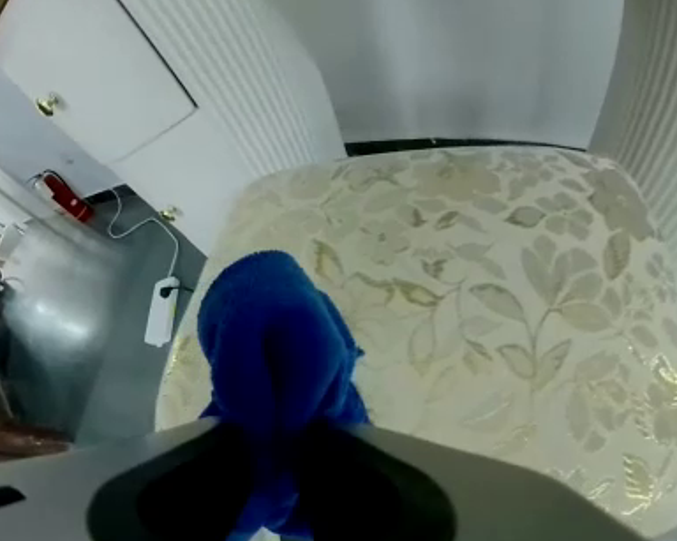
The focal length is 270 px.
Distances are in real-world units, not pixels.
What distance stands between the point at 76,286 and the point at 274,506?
5.095 feet

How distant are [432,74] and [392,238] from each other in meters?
0.613

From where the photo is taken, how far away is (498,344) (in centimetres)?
11.8

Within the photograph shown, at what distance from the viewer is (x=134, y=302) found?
0.806 metres

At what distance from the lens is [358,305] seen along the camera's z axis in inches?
5.69

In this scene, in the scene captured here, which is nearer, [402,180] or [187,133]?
[402,180]

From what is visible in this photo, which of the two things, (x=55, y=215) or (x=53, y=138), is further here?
(x=55, y=215)

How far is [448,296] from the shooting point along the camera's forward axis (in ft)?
0.445

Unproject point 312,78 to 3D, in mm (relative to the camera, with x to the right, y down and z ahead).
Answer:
(-26, -289, 355)

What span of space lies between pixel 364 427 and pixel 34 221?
345.6 centimetres

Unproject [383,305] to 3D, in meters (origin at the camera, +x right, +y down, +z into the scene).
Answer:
(0.024, 0.018, 0.141)

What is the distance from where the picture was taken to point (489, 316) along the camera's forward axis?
0.126 meters

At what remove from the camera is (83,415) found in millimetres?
607

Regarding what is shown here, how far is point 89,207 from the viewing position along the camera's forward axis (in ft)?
4.007

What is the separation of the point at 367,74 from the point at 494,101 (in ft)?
1.007

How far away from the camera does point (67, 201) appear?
1.124 metres

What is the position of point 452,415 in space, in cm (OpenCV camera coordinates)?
(5.1, 6.1, 10.7)

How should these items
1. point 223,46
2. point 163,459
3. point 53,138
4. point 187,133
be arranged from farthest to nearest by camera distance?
1. point 53,138
2. point 187,133
3. point 223,46
4. point 163,459

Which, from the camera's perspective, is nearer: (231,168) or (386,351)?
(386,351)

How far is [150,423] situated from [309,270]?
796 mm

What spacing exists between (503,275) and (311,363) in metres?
0.108

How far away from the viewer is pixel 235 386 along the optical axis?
0.279 ft

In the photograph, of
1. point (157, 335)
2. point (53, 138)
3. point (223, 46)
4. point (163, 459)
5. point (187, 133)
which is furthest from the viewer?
point (53, 138)
